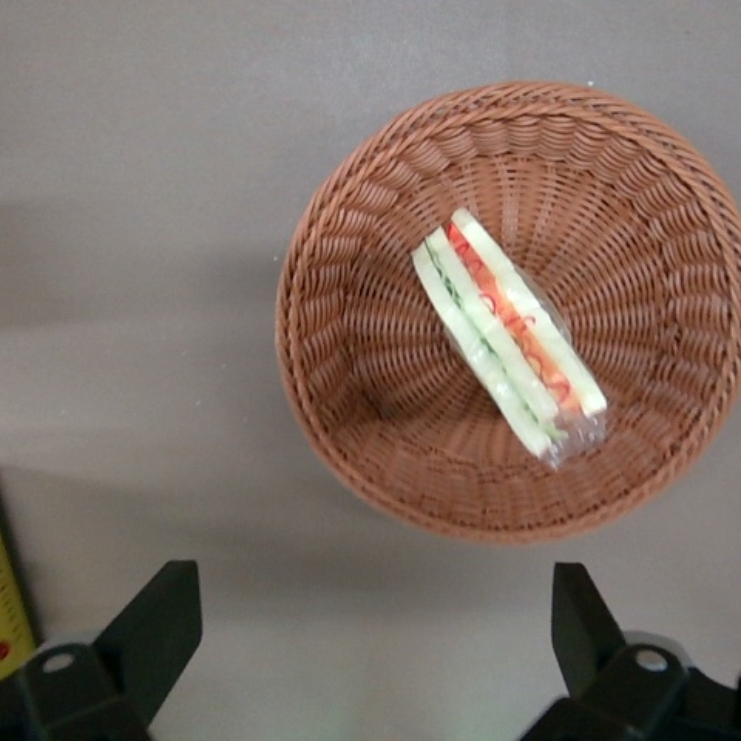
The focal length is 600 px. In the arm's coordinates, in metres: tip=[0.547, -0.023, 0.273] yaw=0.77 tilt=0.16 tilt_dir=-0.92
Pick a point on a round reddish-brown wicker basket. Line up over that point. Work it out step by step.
Round reddish-brown wicker basket: pixel (598, 199)
Where the gripper would land: (412, 333)
Gap right in the picture: about 0.119 m
Gap up in the picture: about 0.085 m
Picture right, in the arm's axes = (cos(yaw), sin(yaw)) = (cos(0.77), sin(0.77)) = (0.718, 0.696)
Picture up, in the arm's axes = (-sin(yaw), cos(yaw)) = (-0.696, 0.718)
Move = gap right * picture right + gap up * picture up = 0.119 * (0.718, 0.696) + 0.085 * (-0.696, 0.718) = (0.026, 0.144) m
Goal = tip + move = (0.547, -0.023) + (0.026, 0.144) = (0.573, 0.121) m
Distance to move = sqrt(0.026^2 + 0.144^2) = 0.146 m
Lined up already (within 0.02 m)? 0.146 >= 0.02, so no
